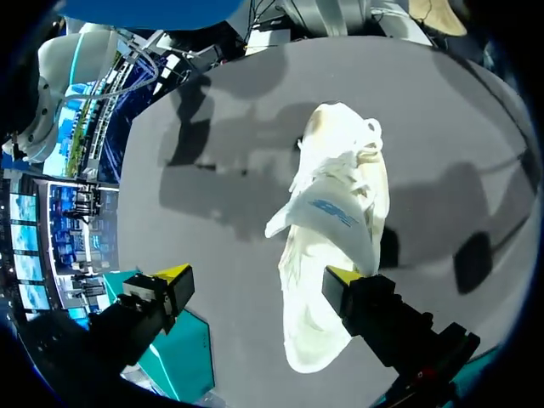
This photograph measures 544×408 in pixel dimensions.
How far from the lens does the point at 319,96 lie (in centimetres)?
23.2

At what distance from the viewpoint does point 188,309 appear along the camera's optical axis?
34.0cm

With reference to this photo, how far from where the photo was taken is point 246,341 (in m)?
0.265

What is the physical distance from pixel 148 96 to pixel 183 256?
8.037 feet

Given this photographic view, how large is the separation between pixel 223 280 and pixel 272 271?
100mm

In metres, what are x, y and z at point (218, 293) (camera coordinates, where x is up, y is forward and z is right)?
(-0.168, 0.297, -0.088)

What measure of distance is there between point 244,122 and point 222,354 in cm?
48.5

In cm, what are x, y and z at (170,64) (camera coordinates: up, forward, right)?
(207.6, 178.4, -142.8)

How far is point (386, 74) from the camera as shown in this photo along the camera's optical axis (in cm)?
18.0

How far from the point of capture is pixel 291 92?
9.94 inches

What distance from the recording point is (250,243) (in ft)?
0.891

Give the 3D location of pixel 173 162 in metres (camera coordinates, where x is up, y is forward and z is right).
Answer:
(0.096, 0.380, -0.219)

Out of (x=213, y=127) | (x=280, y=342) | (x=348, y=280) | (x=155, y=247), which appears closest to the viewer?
(x=348, y=280)

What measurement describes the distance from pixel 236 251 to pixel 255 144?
6.83 inches

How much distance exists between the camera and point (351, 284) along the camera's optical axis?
0.070m

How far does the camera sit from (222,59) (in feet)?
3.981

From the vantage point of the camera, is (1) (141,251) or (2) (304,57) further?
(1) (141,251)

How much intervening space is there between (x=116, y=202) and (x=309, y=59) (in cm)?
448.8

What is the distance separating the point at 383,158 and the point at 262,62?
29.5 centimetres

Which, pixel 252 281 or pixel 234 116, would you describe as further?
pixel 234 116

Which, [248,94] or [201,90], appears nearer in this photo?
[248,94]

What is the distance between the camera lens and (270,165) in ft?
0.864

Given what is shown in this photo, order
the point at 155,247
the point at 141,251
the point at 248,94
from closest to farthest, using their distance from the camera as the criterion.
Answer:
the point at 248,94 < the point at 155,247 < the point at 141,251
